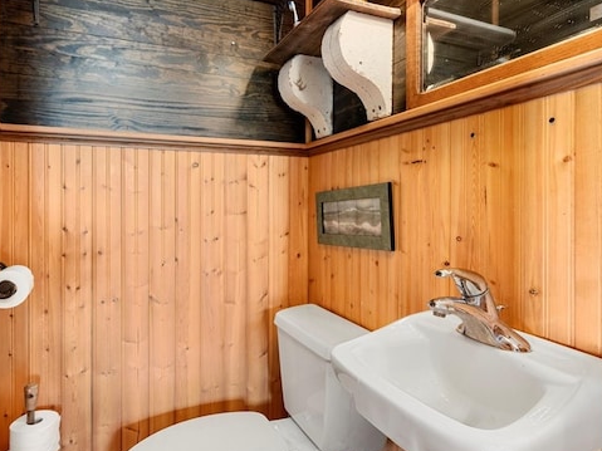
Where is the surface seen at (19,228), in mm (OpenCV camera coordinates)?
(-1020, 9, 1313)

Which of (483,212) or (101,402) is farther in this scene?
(101,402)

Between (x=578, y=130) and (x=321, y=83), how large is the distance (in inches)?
39.9

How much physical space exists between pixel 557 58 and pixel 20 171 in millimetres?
1626

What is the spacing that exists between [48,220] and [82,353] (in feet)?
1.71

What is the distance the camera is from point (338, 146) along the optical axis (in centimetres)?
155

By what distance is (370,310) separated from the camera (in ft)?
4.63

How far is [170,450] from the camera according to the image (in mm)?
1202

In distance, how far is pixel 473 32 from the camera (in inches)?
42.5

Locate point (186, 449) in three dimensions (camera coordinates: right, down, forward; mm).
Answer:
(-363, 703, 1211)

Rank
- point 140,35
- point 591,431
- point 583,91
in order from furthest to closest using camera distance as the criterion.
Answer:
point 140,35
point 583,91
point 591,431

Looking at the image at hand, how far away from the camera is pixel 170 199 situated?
1.53 metres

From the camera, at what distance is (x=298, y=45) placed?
149 centimetres

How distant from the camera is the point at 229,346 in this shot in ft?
5.45

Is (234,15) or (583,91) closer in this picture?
(583,91)

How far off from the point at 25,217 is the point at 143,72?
715 mm

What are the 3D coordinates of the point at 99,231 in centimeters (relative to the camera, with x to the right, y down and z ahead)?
(-78, 2, 142)

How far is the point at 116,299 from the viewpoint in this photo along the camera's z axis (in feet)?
4.79

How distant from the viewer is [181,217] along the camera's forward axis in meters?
1.55

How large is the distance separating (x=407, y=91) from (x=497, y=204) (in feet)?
1.55

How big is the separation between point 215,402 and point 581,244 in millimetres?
1427

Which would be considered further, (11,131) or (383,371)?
(11,131)

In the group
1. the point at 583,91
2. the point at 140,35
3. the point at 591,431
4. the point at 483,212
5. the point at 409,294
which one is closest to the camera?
the point at 591,431
